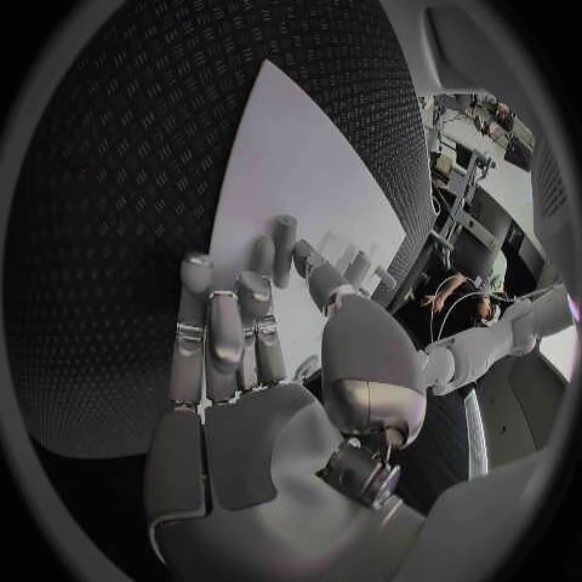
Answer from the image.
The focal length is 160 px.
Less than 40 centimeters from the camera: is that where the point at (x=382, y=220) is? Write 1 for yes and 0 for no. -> 1
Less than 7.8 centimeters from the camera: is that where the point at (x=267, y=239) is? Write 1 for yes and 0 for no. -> 0
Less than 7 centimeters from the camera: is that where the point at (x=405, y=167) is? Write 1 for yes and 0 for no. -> 0
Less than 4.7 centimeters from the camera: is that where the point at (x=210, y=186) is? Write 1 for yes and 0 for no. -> 0
